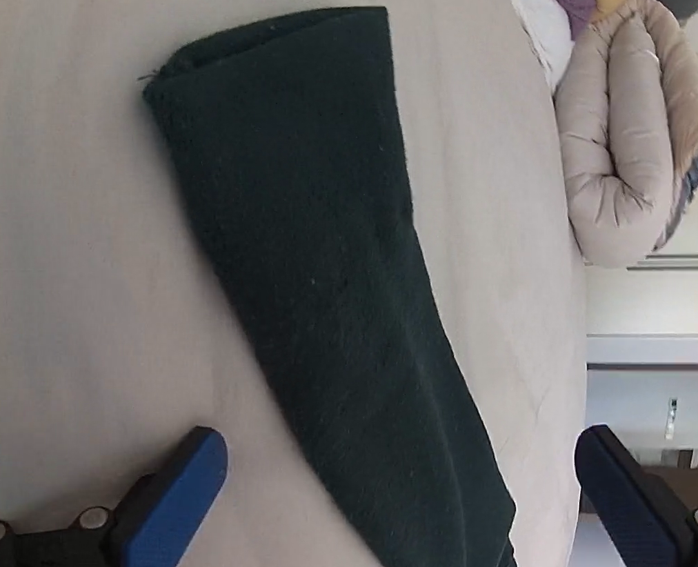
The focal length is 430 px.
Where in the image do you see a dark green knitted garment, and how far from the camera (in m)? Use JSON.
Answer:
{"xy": [322, 267], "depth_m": 0.131}

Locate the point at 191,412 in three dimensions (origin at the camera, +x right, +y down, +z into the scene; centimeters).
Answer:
(-4.2, 3.3, 10.2)

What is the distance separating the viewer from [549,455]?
547 mm

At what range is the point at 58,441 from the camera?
0.234ft

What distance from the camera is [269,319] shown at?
0.401ft

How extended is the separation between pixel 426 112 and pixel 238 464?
208mm

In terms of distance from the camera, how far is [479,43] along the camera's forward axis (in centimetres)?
34.0

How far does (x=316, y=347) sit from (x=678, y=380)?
311.1 centimetres

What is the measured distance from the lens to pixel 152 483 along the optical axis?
3.10 inches

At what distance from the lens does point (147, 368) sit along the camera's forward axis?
9.3 centimetres

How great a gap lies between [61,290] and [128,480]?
4.6 centimetres

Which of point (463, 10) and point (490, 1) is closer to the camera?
point (463, 10)

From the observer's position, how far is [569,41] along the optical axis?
698 millimetres

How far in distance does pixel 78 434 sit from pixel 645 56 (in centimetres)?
106.9

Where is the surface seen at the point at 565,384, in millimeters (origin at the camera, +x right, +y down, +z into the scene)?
(388, 182, 681)

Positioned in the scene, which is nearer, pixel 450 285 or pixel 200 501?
pixel 200 501

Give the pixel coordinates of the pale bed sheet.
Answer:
(19, 171)

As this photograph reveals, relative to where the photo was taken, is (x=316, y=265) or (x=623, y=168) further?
(x=623, y=168)

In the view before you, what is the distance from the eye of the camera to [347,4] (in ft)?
0.556
